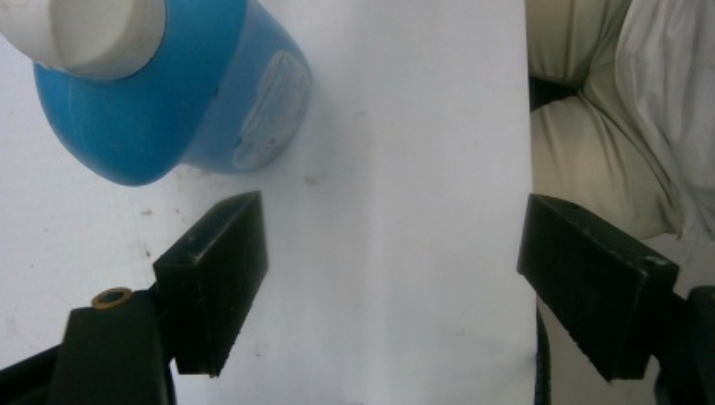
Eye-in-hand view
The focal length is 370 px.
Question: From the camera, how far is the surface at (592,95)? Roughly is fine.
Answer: around 404 mm

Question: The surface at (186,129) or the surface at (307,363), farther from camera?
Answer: the surface at (307,363)

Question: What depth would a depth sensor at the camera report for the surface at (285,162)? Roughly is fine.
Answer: around 267 mm

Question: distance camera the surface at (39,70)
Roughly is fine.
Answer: around 99 mm

